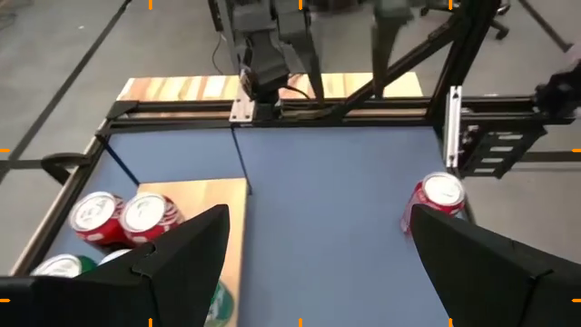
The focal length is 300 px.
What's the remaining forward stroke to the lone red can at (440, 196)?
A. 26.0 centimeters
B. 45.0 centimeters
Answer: A
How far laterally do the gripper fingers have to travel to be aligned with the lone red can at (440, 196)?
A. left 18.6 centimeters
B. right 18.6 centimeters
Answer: B
